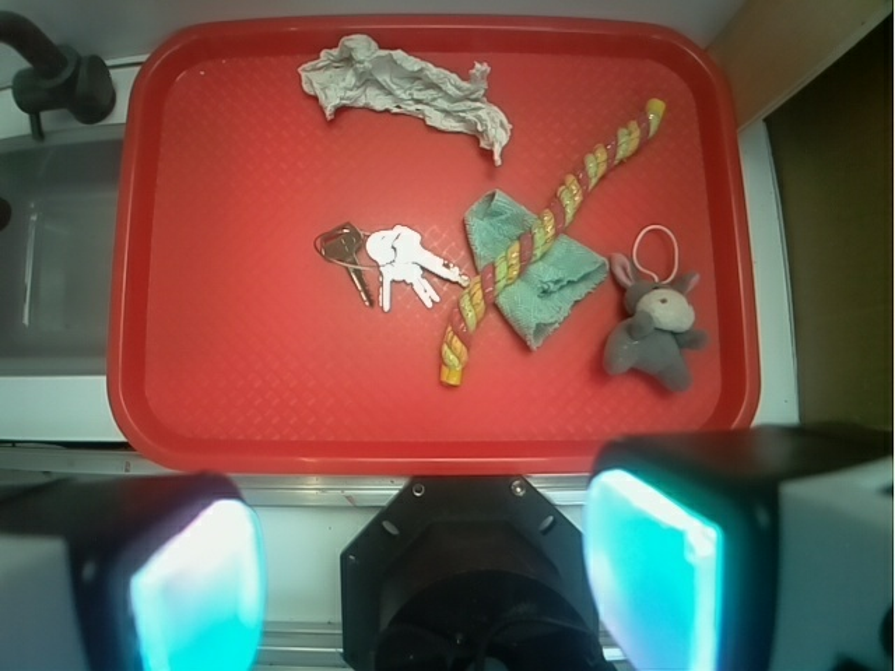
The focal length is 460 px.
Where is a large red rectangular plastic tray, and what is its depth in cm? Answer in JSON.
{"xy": [252, 392], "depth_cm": 28.9}
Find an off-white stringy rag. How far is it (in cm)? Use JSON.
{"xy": [407, 84], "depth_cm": 30.1}
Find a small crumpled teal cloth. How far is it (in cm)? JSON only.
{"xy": [539, 287], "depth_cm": 28.0}
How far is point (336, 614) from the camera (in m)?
0.280
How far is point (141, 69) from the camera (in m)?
0.300
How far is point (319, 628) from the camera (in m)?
0.278
